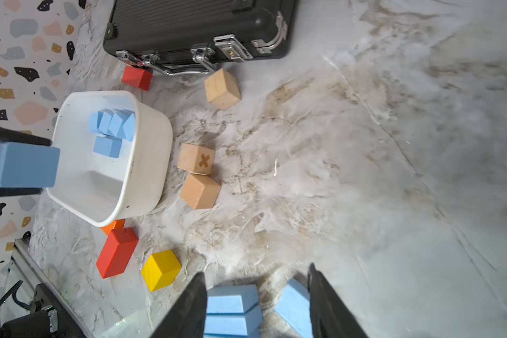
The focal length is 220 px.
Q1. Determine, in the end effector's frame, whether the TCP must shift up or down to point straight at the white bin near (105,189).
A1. down

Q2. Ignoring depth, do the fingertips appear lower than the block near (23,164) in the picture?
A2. yes

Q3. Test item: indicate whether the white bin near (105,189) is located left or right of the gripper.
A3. left

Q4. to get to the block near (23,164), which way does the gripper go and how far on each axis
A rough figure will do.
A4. left: 17 cm; up: 1 cm; forward: 8 cm

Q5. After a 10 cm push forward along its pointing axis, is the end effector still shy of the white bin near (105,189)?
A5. yes

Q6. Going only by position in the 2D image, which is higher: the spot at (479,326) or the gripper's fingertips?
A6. the gripper's fingertips

